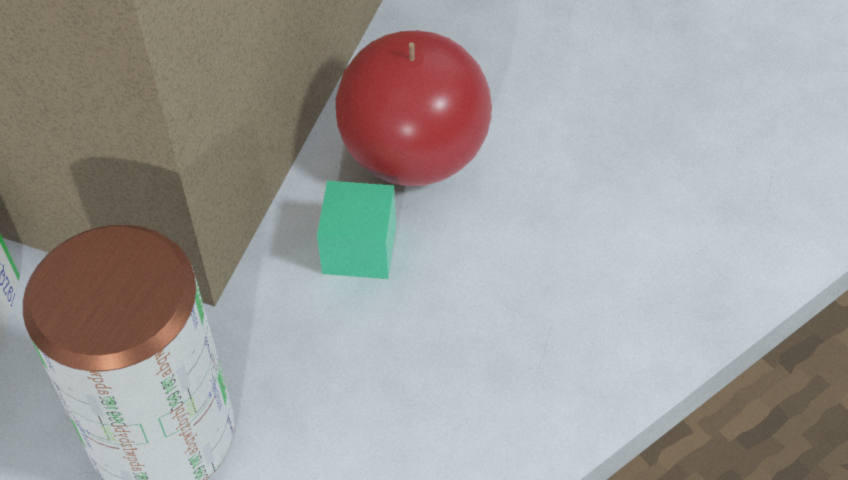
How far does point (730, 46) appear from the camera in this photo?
2.438 feet

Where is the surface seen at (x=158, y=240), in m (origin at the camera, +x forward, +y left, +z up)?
(0.525, 0.103, 0.000)

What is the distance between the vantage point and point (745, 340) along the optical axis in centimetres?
63.6

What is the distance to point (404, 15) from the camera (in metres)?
0.760

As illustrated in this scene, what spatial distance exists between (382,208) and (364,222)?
0.012 m

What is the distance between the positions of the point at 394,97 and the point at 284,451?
172 millimetres

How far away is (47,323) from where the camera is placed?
504 millimetres

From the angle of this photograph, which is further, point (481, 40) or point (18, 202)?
point (481, 40)

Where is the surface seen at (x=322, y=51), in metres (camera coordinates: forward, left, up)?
(0.693, 0.052, 0.097)

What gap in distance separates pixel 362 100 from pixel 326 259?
0.078 metres

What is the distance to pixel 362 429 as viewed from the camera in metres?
0.612

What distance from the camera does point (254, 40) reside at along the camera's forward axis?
1.974ft

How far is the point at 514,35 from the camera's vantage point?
0.750m

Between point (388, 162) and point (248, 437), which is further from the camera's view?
point (388, 162)

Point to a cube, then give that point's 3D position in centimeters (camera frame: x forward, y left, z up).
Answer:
[357, 229], at (63.6, 3.1, 0.5)

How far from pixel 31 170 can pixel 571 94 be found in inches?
11.23

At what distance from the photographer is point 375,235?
24.95 inches
